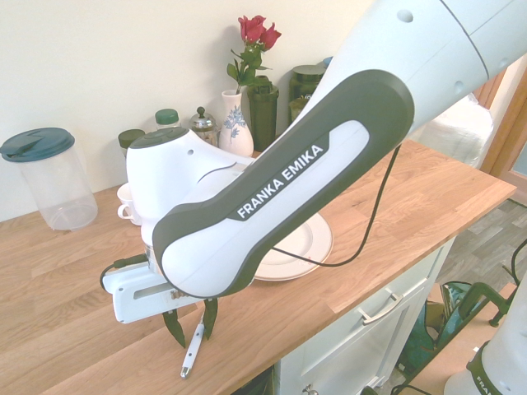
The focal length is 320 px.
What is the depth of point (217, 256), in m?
0.263
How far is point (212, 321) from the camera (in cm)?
50.9
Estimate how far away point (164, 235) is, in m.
0.275
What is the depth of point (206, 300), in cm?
48.5
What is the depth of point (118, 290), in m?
0.413
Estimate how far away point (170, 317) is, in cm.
47.3
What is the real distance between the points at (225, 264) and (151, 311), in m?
0.242
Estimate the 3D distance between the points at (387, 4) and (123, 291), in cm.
41.7
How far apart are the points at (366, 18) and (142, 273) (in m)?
0.375
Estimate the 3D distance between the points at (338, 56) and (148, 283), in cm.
35.2
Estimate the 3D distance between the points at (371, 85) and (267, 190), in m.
0.100
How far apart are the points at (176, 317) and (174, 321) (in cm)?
0.8
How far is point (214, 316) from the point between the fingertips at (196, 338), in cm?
6.0
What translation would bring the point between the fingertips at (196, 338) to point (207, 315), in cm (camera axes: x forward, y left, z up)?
-2.9, -2.3, 4.8
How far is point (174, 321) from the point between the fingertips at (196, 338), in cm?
7.1
